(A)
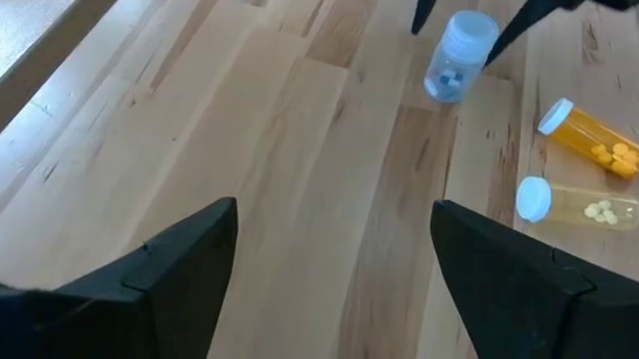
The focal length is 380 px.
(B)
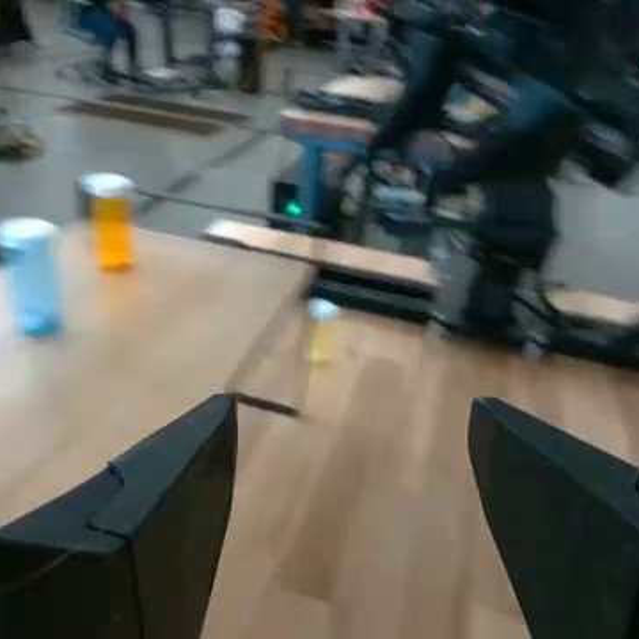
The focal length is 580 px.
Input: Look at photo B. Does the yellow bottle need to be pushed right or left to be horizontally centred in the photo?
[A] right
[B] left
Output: [A]
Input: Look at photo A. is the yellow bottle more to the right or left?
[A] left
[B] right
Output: [B]
